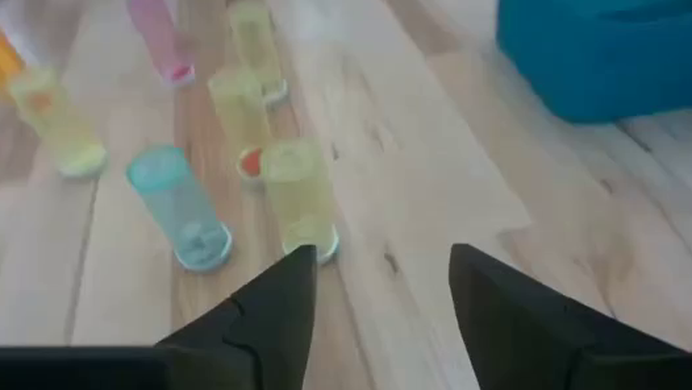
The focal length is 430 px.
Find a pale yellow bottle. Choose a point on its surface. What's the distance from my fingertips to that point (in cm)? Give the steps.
Where the fingertips would meet: pixel (384, 259), depth ≈ 10.9 cm
Pale yellow bottle: pixel (48, 112), depth ≈ 21.9 cm
Ahead = object depth - fingertip depth = 21.9 - 10.9 = 11.0 cm
Right of the fingertips ≈ -16.3 cm
Down from the fingertips ≈ -5.7 cm
Distance = √(ahead² + right² + down²) = √(11.0² + (-16.3)² + (-5.7)²) = 20.5 cm
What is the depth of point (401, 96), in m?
0.27
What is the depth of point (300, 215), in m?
0.18
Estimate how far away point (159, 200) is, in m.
0.17
